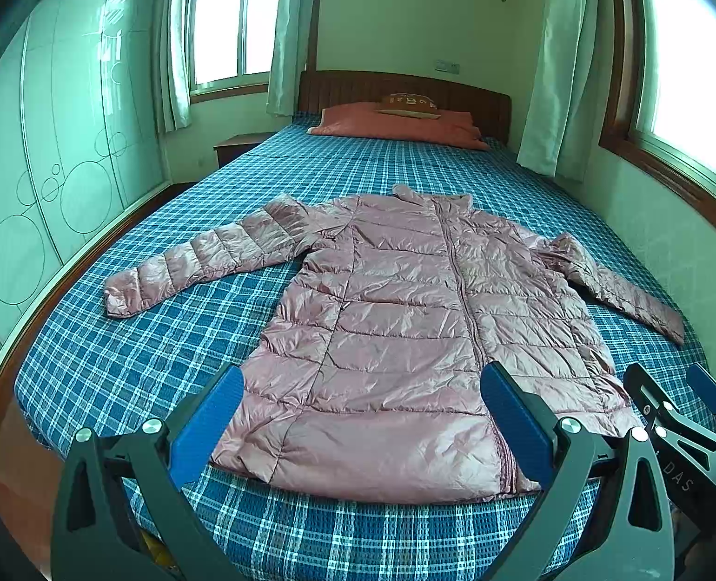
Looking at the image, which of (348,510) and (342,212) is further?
(342,212)

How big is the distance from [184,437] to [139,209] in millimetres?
2485

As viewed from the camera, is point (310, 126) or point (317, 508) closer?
point (317, 508)

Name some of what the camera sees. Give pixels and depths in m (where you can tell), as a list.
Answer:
- orange pillow (395, 125): 1.300 m
- pink quilted puffer jacket (400, 329): 0.363 m
- wardrobe (51, 171)
- nightstand (237, 148): 1.572 m
- blue plaid bed (130, 357): 0.307 m

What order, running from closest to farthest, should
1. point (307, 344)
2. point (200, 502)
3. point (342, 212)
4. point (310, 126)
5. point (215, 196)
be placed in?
point (200, 502)
point (307, 344)
point (342, 212)
point (215, 196)
point (310, 126)

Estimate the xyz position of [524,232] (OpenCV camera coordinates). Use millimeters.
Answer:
(388, -134, 581)

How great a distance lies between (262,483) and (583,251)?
706mm

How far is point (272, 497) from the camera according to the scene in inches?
7.97

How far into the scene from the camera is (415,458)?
8.21 inches

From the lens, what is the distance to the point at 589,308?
1.348 feet

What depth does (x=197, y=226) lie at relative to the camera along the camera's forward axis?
57.7 centimetres

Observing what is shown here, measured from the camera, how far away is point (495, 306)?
400 mm

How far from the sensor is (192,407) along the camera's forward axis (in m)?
0.078

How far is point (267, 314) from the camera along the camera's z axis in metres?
0.393

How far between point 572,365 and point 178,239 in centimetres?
76.0

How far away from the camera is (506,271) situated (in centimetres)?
47.0

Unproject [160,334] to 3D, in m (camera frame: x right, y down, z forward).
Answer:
(-0.291, 0.066, 0.346)

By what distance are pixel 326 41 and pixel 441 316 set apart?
6.474 feet
